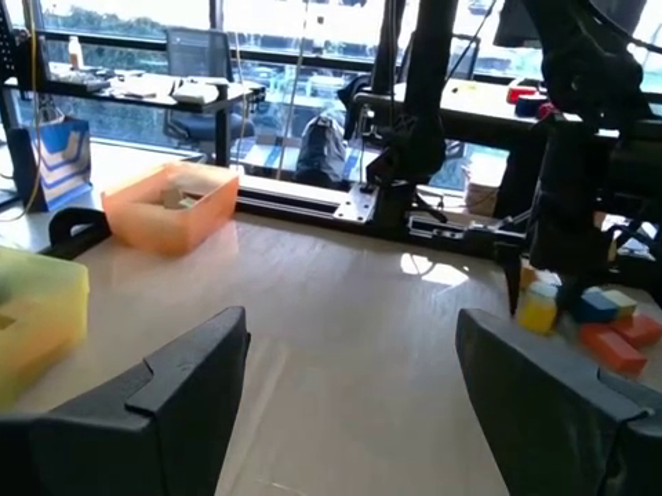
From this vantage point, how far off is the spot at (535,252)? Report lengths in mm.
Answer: The camera is 439 millimetres from the spot at (535,252).
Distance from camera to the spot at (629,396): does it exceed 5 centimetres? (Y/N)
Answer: Y
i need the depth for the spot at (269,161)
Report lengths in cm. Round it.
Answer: Approximately 332 centimetres.
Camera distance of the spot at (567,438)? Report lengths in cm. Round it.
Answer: 7 centimetres.
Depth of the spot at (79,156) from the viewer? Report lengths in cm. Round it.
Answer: Somewhere near 274 centimetres.
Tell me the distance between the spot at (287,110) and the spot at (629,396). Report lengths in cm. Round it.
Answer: About 341 centimetres, straight-line.
